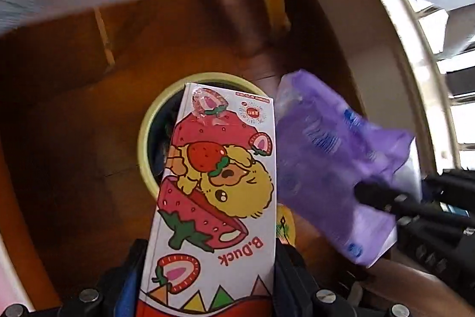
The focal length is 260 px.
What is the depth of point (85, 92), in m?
0.58
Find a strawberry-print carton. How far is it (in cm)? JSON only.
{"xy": [203, 312], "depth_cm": 8.4}
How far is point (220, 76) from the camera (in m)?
0.40
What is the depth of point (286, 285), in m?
0.08
